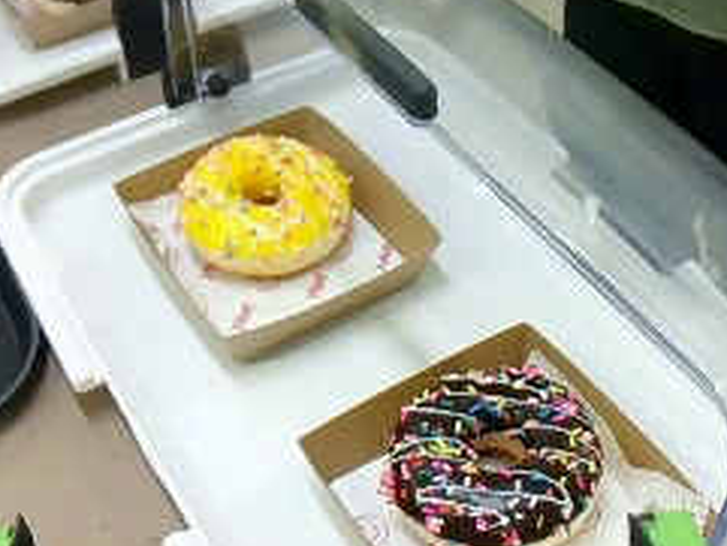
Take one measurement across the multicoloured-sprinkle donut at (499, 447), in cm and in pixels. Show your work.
Real span ≈ 9.2 cm
Edge pixels: (387, 461), (601, 461)
Span in pixels = 601 − 387 = 214 px
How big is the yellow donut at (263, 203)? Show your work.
Real span ≈ 8.9 cm
Edge pixels: (182, 206), (348, 206)
Span in pixels = 348 − 182 = 166 px
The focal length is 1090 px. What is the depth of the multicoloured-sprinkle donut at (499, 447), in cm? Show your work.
Distance from the camera = focal length × real span / span in pixels = 1090 × 9.2 / 214 = 46.9 cm
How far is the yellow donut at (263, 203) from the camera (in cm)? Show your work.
Distance from the camera = focal length × real span / span in pixels = 1090 × 8.9 / 166 = 58.4 cm
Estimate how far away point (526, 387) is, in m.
0.480
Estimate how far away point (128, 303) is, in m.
0.567
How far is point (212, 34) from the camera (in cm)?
65.5
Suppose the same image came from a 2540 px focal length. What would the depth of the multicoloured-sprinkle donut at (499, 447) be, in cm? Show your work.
Distance from the camera = focal length × real span / span in pixels = 2540 × 9.2 / 214 = 109.2 cm
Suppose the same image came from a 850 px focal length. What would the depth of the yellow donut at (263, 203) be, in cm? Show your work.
Distance from the camera = focal length × real span / span in pixels = 850 × 8.9 / 166 = 45.6 cm
